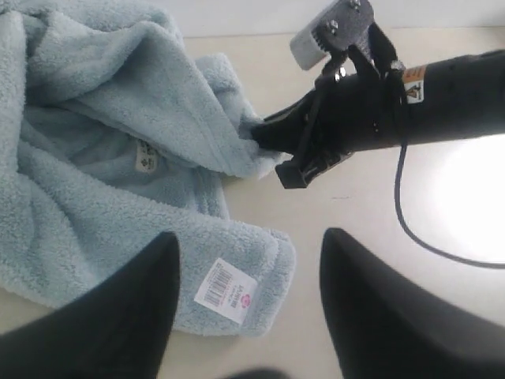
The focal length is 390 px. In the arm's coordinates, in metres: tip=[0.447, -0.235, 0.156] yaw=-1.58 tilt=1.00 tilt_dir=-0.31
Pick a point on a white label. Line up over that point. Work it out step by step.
White label: at (226, 290)
Going straight down, the gripper lands at: (139, 352)
Offset right in the picture ≈ 0.044 m
Offset up in the picture ≈ 0.035 m
Picture right, in the arm's axes = (cos(yaw), sin(yaw)) = (cos(-1.58), sin(-1.58)) = (-0.009, -1.000)
Picture up, in the arm's axes = (-sin(yaw), cos(yaw)) = (1.000, -0.009)
Move = offset right × picture right + offset up × picture up = 0.044 × (-0.009, -1.000) + 0.035 × (1.000, -0.009) = (0.035, -0.044) m
Target = tip + move = (0.447, -0.235) + (0.035, -0.044) = (0.482, -0.279) m
Length of the move = √(0.035² + (-0.044)²) = 0.056 m
Lined up already (within 0.02 m)? 0.056 ≥ 0.02, so no
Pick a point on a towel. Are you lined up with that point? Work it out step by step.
Towel: at (123, 130)
Going straight down, the gripper lands at: (139, 352)
Offset right in the picture ≈ -0.041 m
Offset up in the picture ≈ 0.142 m
Picture right, in the arm's axes = (cos(yaw), sin(yaw)) = (cos(-1.58), sin(-1.58)) = (-0.009, -1.000)
Picture up, in the arm's axes = (-sin(yaw), cos(yaw)) = (1.000, -0.009)
Move = offset right × picture right + offset up × picture up = -0.041 × (-0.009, -1.000) + 0.142 × (1.000, -0.009) = (0.142, 0.040) m
Target = tip + move = (0.447, -0.235) + (0.142, 0.040) = (0.589, -0.195) m
Length of the move = √(0.142² + 0.040²) = 0.148 m
Lined up (within 0.02 m)? 0.148 ≥ 0.02, so no
